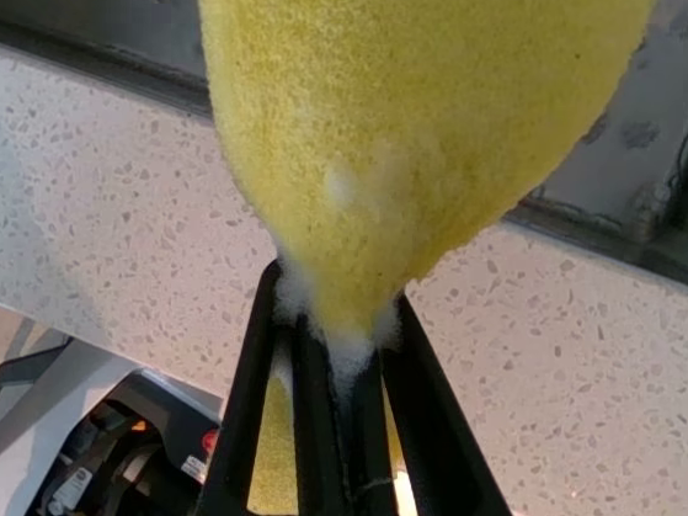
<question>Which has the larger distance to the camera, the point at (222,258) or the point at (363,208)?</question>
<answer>The point at (222,258).</answer>
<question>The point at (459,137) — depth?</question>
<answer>98 mm.</answer>
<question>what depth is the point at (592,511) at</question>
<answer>301 mm.</answer>
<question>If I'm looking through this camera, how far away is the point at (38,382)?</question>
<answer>1023 mm.</answer>
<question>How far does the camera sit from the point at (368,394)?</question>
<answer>101 mm.</answer>
